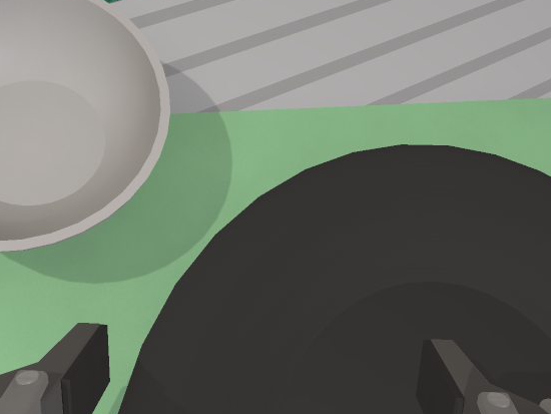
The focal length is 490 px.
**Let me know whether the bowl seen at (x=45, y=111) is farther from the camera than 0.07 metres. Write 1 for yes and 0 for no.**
1

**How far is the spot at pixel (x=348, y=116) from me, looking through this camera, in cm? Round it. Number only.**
21

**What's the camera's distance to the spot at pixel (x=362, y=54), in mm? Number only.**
224

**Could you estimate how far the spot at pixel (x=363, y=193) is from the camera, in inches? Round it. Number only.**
7

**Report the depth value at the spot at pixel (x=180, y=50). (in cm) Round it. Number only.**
20

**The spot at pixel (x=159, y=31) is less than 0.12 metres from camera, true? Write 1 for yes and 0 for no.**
0

